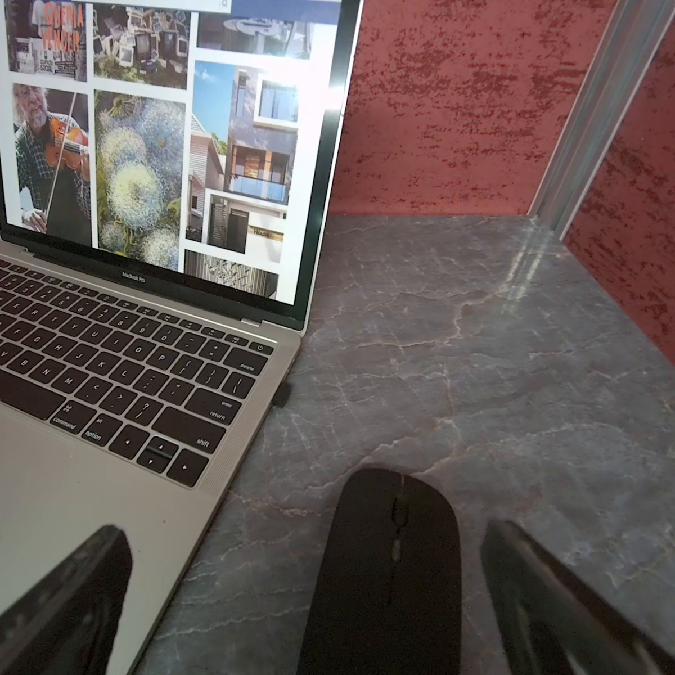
Does the TCP fall short of the laptop at pixel (47,399) after 240 mm along its heading? Return JSON.
=> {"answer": false}
What's the left-right, up-down, front-back correction to get the jaws on the black mouse at pixel (385,615), in mm? A rough figure will do. Return JSON. Positive means right and down and forward.
=> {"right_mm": 32, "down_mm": 73, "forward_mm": 25}
The gripper needs to line up with the laptop at pixel (47,399); what side-to-side move does that take, in mm? A rough figure will do. Return JSON. Use signs: + is right.
=> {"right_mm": -157}
